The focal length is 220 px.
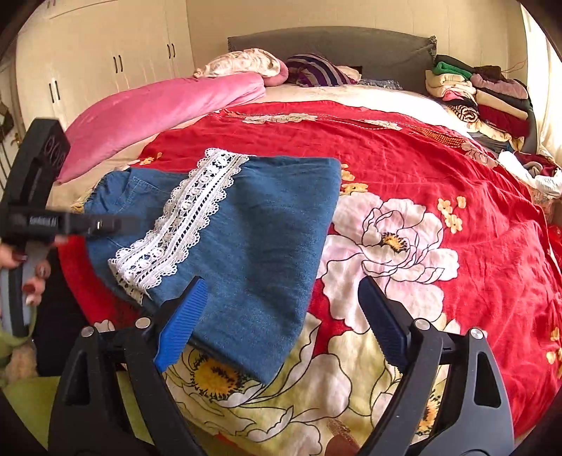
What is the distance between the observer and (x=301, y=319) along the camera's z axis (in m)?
0.134

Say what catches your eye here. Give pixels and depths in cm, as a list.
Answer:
- pants (267, 245): 18.0 cm
- red bedspread (421, 158): 32.1 cm

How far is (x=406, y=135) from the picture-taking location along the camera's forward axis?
1.213 ft

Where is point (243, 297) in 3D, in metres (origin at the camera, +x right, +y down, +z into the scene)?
(-0.027, 0.053, 0.150)

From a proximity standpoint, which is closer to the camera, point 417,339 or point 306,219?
point 417,339

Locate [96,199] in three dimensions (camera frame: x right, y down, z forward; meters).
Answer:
(-0.257, -0.036, 0.220)

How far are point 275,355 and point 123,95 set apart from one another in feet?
3.562

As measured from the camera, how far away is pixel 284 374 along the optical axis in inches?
4.69

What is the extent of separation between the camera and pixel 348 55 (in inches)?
56.42

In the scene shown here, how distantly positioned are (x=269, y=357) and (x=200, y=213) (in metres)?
0.149

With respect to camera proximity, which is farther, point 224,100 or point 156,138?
point 224,100

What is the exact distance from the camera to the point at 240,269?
0.168 m

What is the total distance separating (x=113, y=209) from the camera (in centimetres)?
23.0

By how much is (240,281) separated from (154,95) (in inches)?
35.38

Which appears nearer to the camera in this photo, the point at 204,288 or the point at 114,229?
the point at 204,288

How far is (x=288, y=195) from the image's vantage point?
0.214 meters

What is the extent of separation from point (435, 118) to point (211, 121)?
80.7 cm

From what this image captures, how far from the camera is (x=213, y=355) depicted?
118 mm
